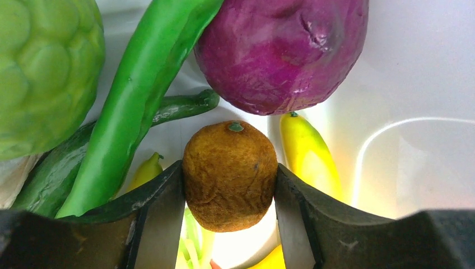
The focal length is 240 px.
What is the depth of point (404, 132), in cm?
10.6
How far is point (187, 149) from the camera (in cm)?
12.6
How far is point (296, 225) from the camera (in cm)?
9.0
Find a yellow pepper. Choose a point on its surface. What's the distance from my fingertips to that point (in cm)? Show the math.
Where the fingertips would meet: at (230, 167), depth ≈ 14.9 cm
Yellow pepper: at (149, 170), depth ≈ 13.1 cm
Ahead = object depth - fingertip depth = 13.1 - 14.9 = -1.8 cm
Right of the fingertips ≈ -4.4 cm
Down from the fingertips ≈ 0.0 cm
Straight-line distance = √(ahead² + right² + down²) = √((-1.8)² + (-4.4)² + 0.0²) = 4.8 cm
